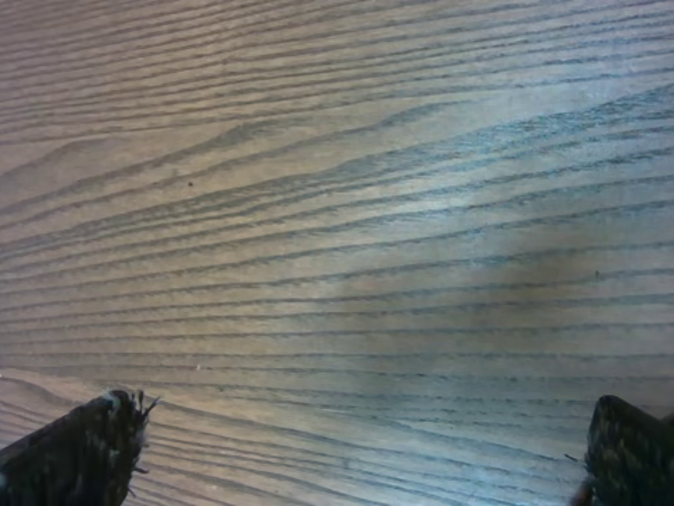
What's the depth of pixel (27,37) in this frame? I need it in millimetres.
239 millimetres
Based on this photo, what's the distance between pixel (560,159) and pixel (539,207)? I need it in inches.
0.7 inches
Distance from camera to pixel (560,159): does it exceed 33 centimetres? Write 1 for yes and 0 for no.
0
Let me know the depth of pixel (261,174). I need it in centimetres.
19.2 centimetres
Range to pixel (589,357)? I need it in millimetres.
148 millimetres
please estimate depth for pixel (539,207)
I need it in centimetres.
15.1 centimetres
